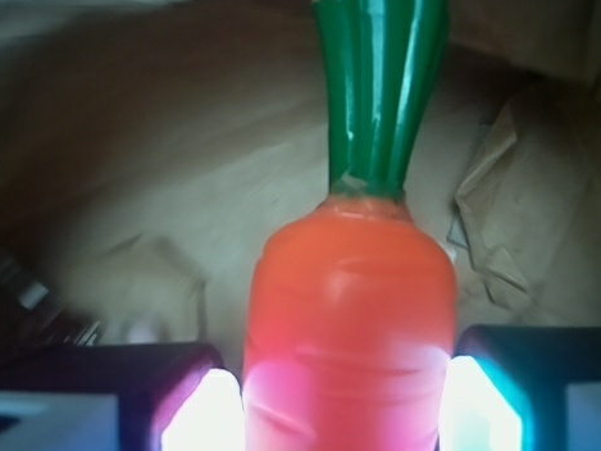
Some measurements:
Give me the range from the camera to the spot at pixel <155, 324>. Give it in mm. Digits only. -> 149
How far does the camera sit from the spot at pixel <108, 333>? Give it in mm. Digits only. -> 150
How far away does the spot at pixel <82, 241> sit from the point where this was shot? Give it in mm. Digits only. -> 152
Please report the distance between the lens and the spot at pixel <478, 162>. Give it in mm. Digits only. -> 145
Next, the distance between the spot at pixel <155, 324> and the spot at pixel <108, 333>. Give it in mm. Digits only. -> 18
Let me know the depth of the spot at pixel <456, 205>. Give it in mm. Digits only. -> 146
